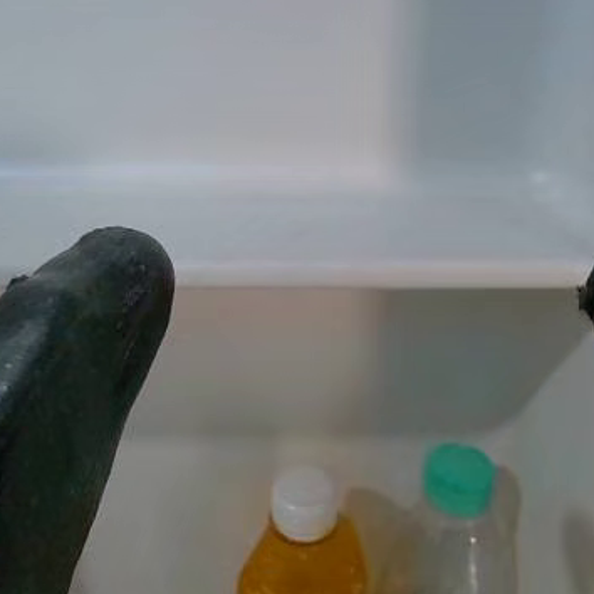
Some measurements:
- the white cap at 302,490 width across: 0.027 m
